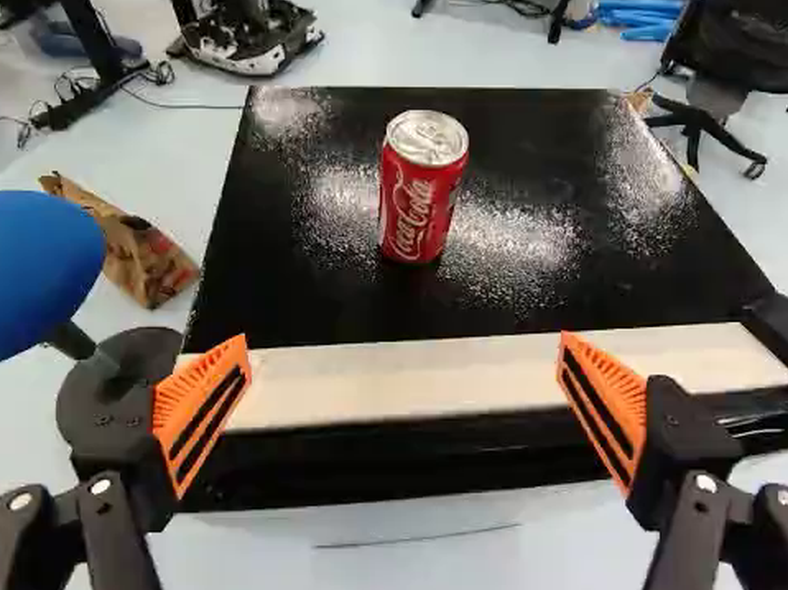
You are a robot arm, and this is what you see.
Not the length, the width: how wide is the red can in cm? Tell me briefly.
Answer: 5.4 cm wide.
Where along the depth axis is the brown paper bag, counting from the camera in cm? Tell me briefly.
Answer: Approximately 97.6 cm.
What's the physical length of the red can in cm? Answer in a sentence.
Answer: It measures roughly 11.5 cm.
